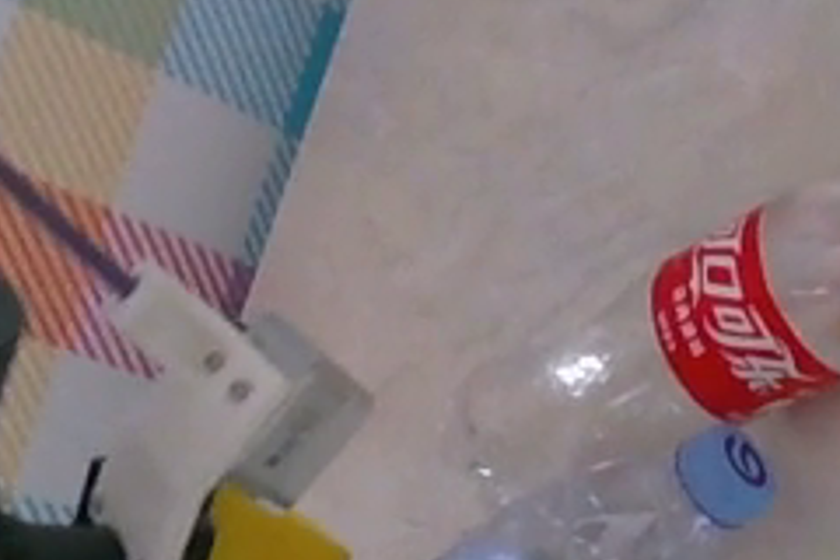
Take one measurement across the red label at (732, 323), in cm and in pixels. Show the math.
True size: about 5.7 cm
Endpoints: (694, 245), (772, 405)
Apparent size = sqrt((772 - 694)^2 + (405 - 245)^2) = 178 px
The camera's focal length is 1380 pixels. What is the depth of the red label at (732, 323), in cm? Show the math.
Distance from the camera = focal length * true size / apparent size = 1380 * 5.7 / 178 = 44.2 cm
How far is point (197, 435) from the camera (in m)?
0.36
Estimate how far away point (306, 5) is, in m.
0.87
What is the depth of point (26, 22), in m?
0.76
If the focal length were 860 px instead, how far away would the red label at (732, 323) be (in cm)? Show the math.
Distance from the camera = focal length * true size / apparent size = 860 * 5.7 / 178 = 27.5 cm
